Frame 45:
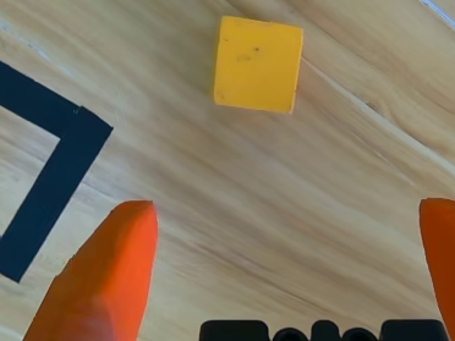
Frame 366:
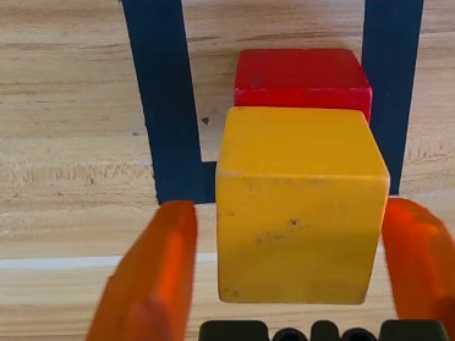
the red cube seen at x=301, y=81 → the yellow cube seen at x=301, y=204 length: 4.6 centimeters
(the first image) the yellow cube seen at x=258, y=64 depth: 22.2 centimeters
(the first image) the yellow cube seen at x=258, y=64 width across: 4.0 centimeters
